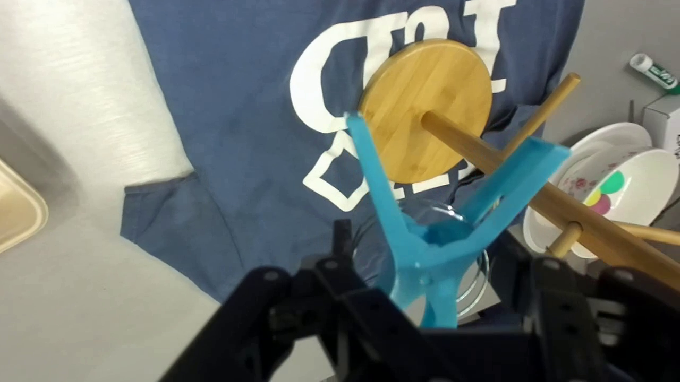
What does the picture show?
A black gripper with light-blue fingers is over a wooden stand with pegs, with a navy shirt with white print lying on a pale surface and white dishes off to the right.
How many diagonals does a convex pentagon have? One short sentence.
A convex pentagon has five diagonals.
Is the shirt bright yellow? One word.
No
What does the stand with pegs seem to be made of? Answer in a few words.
Light wood, possibly bamboo.
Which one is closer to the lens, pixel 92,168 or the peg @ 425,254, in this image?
the peg @ 425,254
